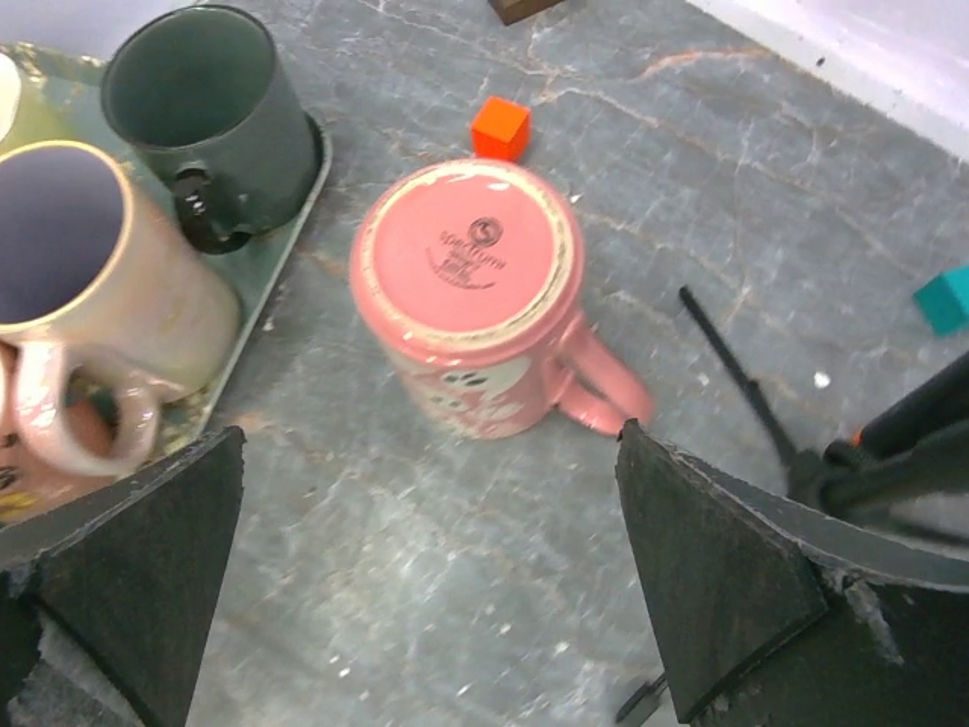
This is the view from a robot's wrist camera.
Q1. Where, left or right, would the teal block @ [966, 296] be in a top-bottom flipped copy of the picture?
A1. right

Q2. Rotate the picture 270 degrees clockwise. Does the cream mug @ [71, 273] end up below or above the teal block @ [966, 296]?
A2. below

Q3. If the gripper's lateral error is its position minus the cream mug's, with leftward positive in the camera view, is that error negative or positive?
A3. negative

